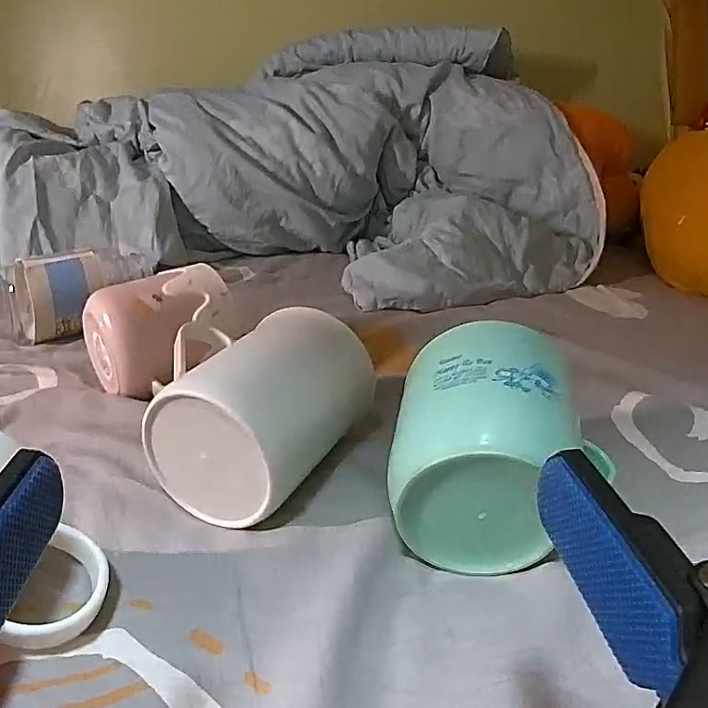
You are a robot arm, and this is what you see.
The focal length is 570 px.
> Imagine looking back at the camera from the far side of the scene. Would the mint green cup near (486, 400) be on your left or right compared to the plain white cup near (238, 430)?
Left
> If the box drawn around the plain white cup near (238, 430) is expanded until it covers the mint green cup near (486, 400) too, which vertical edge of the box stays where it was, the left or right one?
Left
